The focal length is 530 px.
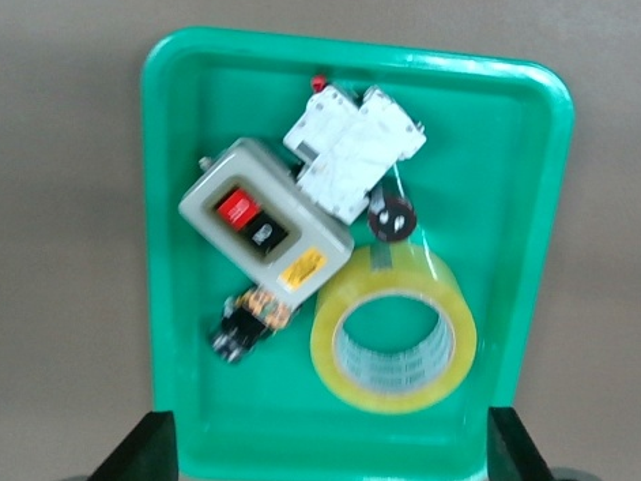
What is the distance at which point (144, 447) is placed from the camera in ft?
0.446

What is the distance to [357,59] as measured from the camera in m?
0.310

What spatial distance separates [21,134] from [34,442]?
0.832ft

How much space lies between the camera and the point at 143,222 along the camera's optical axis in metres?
0.379

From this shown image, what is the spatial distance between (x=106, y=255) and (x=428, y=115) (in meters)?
0.246

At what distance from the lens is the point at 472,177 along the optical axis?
355 mm

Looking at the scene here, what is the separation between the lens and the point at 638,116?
33.5cm

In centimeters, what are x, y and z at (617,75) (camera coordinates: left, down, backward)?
(-19.5, -10.8, -32.6)

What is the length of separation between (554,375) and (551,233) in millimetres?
124

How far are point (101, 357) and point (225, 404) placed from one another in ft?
0.331

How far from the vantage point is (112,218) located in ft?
1.244

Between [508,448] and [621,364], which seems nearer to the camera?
[508,448]

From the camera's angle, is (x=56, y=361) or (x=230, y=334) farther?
(x=56, y=361)

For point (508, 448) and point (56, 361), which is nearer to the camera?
point (508, 448)

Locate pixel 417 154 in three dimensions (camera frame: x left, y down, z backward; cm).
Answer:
(-6.6, -5.8, -35.0)

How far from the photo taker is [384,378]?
0.380 metres

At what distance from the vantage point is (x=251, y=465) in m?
0.425

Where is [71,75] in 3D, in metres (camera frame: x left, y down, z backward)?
(0.158, -0.105, -0.344)

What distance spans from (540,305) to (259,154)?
239 millimetres

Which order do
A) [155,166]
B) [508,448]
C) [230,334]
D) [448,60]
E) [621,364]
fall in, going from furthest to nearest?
[621,364] → [230,334] → [155,166] → [448,60] → [508,448]

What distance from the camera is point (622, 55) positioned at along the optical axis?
1.053ft

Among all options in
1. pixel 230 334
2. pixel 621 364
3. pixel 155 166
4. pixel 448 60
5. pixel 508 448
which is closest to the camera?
pixel 508 448

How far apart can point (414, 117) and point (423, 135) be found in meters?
0.014
